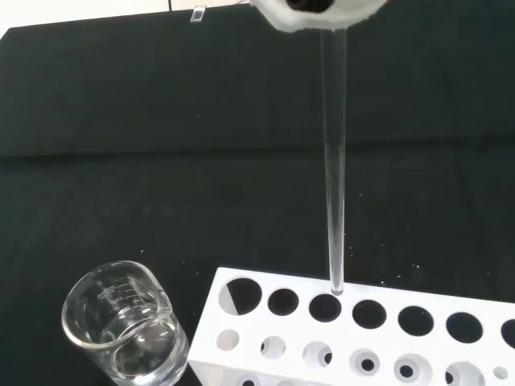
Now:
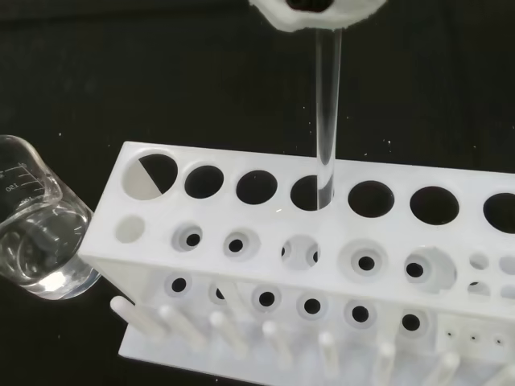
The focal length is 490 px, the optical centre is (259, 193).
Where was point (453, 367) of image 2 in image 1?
out of view
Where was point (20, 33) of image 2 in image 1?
[105, 164]
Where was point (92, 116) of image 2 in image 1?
[168, 236]
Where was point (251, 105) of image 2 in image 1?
[300, 231]
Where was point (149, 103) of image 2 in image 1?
[215, 226]
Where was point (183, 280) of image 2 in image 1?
[251, 381]
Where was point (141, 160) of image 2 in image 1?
[230, 282]
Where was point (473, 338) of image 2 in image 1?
out of view
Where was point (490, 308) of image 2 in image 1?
out of view
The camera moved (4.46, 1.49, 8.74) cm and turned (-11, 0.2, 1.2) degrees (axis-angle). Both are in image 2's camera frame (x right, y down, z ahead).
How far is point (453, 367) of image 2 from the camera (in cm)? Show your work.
Same point in image 1: out of view, so can't triangulate
Depth: about 22.1 cm
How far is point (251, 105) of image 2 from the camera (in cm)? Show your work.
Same point in image 1: (300, 231)
Lens distortion: small
Corrected for the turn = (300, 231) rotated by (11, -0.2, -1.2) degrees = (298, 136)
Parallax in x = 298 - 251 = 47 px
Pixels from centre = 298 - 259 = 39 px
Depth = (focal length * move right - pixels from centre * move ahead) / parallax = (490 * 4.46 - 39 * 8.74) / 47 = (2185.4 - 340.86) / 47 = 1844.54 / 47 = 39.2 cm
